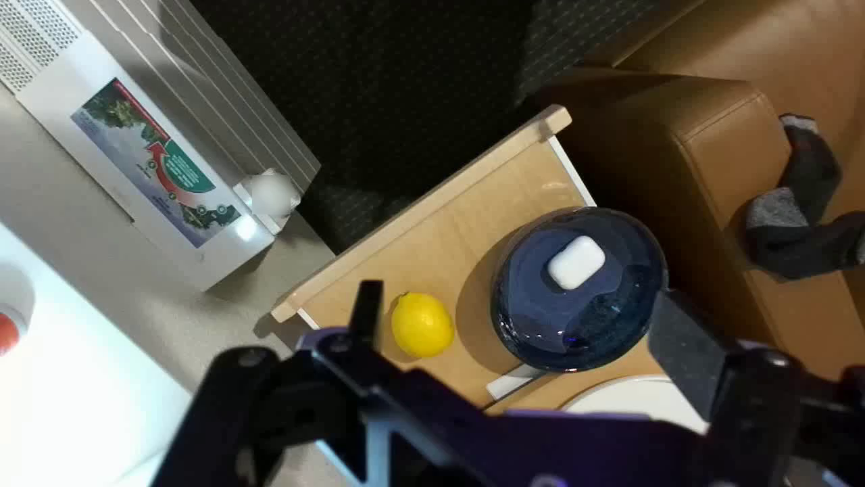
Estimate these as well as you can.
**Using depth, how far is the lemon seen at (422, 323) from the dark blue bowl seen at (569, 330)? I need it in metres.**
Close to 0.174 metres.

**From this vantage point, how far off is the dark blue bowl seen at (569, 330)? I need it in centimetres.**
Looks like 57.4 centimetres.

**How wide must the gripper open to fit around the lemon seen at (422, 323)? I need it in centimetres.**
Maybe 6.6 centimetres.

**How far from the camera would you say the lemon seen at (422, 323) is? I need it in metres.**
Looks like 0.536 metres.

